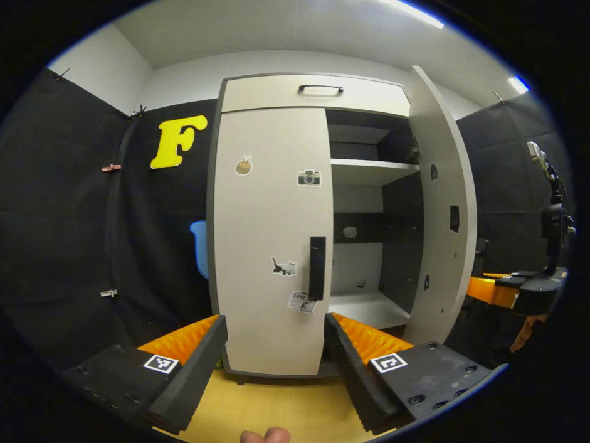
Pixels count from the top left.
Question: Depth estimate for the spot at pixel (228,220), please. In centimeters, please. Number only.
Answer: 40.6

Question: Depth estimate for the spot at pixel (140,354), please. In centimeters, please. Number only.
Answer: 5.4

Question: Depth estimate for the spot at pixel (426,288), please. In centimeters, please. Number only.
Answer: 37.3

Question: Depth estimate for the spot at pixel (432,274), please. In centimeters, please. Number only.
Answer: 35.8

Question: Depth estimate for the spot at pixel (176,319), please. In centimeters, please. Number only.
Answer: 77.0

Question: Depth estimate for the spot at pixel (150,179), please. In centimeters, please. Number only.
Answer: 75.8

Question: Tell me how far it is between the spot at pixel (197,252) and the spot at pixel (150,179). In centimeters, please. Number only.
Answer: 46.6

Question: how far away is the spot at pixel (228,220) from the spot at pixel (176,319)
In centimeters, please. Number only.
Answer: 80.6

